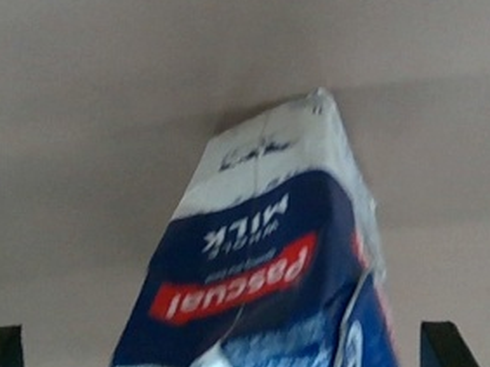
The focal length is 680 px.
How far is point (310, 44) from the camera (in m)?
0.35
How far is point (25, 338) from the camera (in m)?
0.43
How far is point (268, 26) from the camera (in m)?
0.35
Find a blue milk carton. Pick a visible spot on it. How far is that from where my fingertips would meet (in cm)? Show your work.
Where the fingertips would meet: pixel (222, 334), depth ≈ 16.4 cm
Blue milk carton: pixel (256, 360), depth ≈ 17.8 cm
Forward = object depth − fingertip depth = 17.8 − 16.4 = 1.4 cm
Right of the fingertips ≈ 0.8 cm
Down from the fingertips ≈ 1.2 cm
Total distance = √(forward² + right² + down²) = √(1.4² + 0.8² + 1.2²) = 2.0 cm
